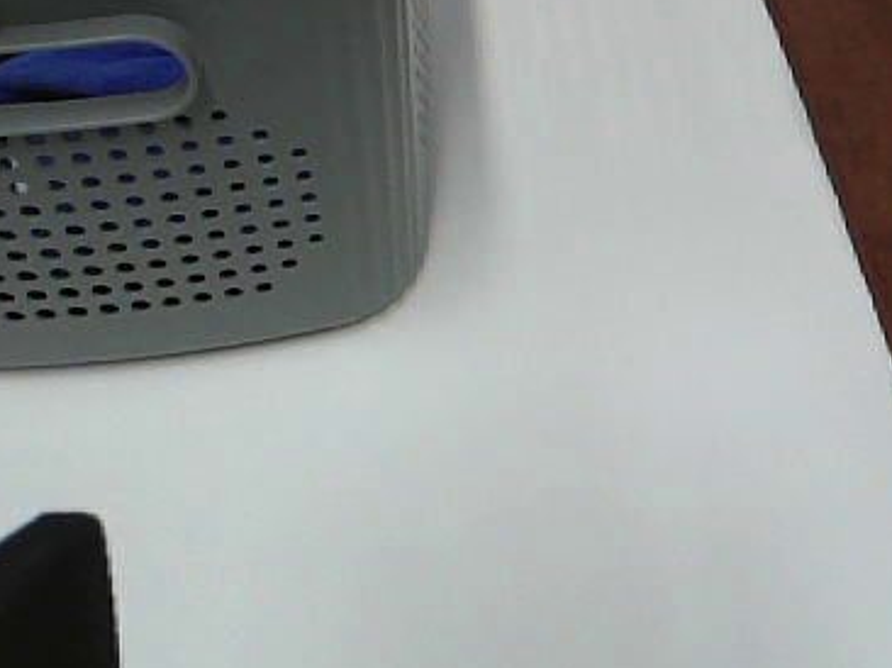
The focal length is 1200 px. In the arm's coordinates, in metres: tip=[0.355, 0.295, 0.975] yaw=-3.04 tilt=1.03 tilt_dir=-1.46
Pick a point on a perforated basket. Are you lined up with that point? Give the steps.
Perforated basket: at (240, 203)
Spot straight below the gripper: below the picture
Gap right in the picture ≈ -0.091 m
Gap up in the picture ≈ 0.207 m
Picture right, in the arm's axes = (cos(yaw), sin(yaw)) = (cos(-3.04), sin(-3.04)) = (-0.995, -0.101)
Picture up, in the arm's axes = (-sin(yaw), cos(yaw)) = (0.101, -0.995)
Move = gap right · picture right + gap up · picture up = -0.091 · (-0.995, -0.101) + 0.207 · (0.101, -0.995) = (0.111, -0.197) m
New position = tip + move = (0.355, 0.295) + (0.111, -0.197) = (0.466, 0.098) m
Distance to move = √(0.111² + (-0.197)²) = 0.226 m
Lined up (within 0.02 m)? 0.226 ≥ 0.02, so no
